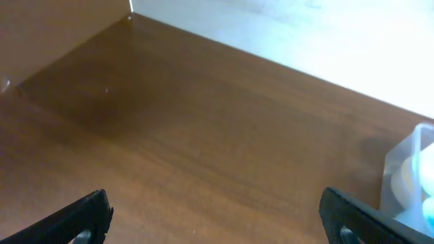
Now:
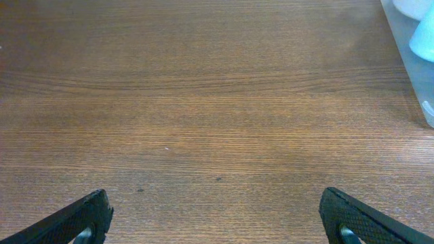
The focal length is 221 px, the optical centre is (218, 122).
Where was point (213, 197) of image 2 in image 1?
out of view
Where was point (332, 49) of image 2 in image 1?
hidden
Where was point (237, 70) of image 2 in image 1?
[259, 189]
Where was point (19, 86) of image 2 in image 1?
[112, 132]
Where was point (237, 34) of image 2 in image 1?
[270, 157]
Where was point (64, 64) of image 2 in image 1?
[145, 127]
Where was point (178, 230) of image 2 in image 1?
out of view
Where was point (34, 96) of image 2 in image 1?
[120, 146]
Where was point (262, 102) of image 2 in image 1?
[267, 225]
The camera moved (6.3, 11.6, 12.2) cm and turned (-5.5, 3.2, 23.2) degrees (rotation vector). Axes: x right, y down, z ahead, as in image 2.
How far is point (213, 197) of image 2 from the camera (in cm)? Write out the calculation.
Same point in image 1: out of view, so can't triangulate
Depth ≈ 20.2 cm
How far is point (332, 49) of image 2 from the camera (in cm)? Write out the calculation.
Same point in image 1: hidden, so can't triangulate
Depth ≈ 29.4 cm
